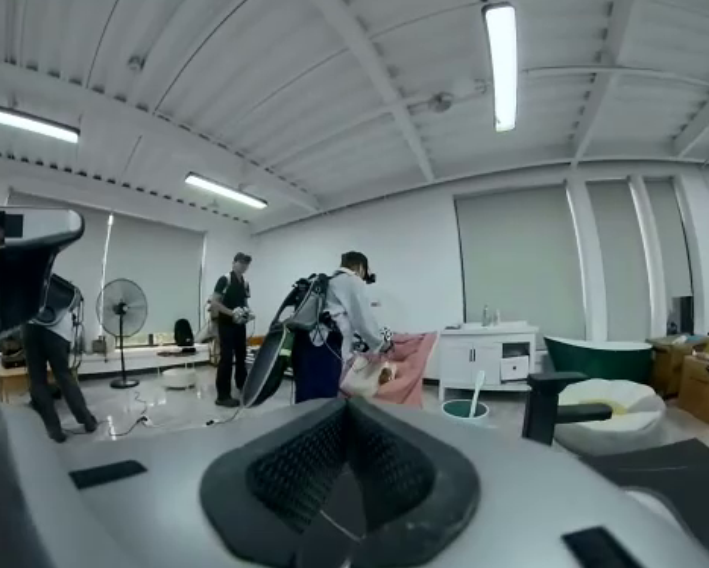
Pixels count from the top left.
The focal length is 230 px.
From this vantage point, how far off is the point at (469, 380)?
Approx. 82.1 in
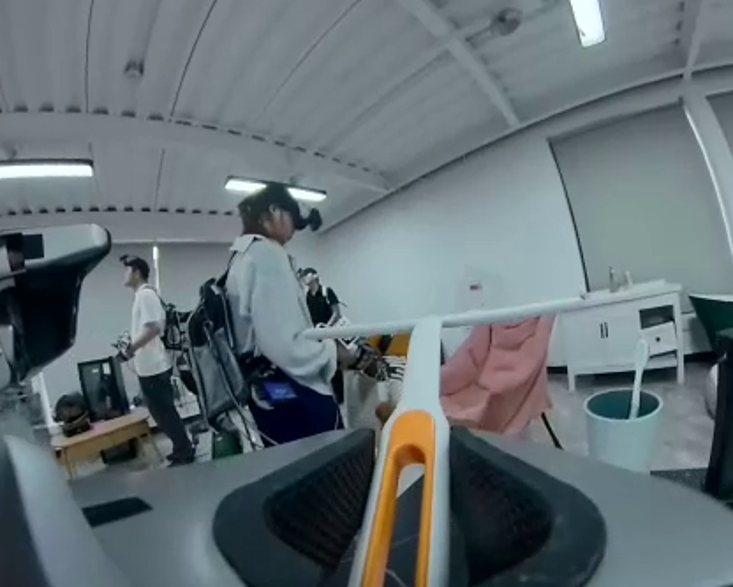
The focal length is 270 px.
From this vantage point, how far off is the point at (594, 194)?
Approx. 75.4 in
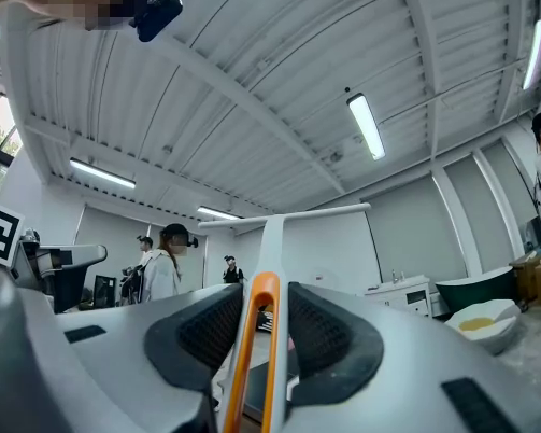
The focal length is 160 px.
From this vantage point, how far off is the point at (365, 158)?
Approx. 96.7 in
